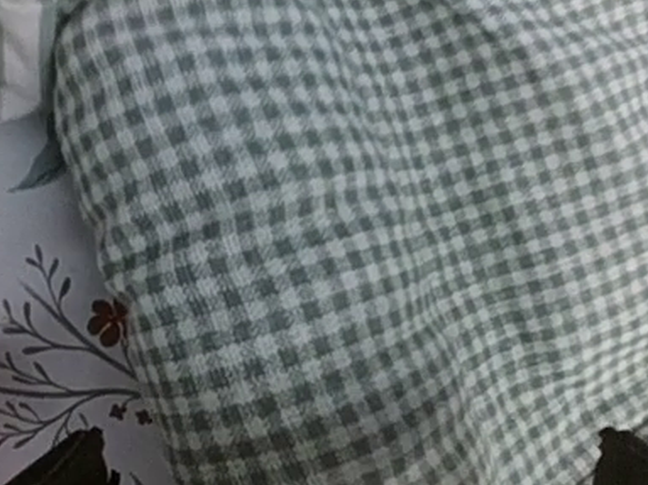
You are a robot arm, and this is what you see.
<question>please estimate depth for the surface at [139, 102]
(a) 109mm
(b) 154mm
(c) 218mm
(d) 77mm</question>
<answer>a</answer>
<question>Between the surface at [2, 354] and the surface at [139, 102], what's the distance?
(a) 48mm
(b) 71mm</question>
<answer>b</answer>
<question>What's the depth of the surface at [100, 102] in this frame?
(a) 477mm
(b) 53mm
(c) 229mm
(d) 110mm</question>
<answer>d</answer>
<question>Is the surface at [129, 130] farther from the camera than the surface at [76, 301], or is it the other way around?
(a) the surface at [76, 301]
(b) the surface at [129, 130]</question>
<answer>a</answer>
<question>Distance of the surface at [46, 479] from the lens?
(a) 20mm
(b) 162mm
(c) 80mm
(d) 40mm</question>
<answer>c</answer>
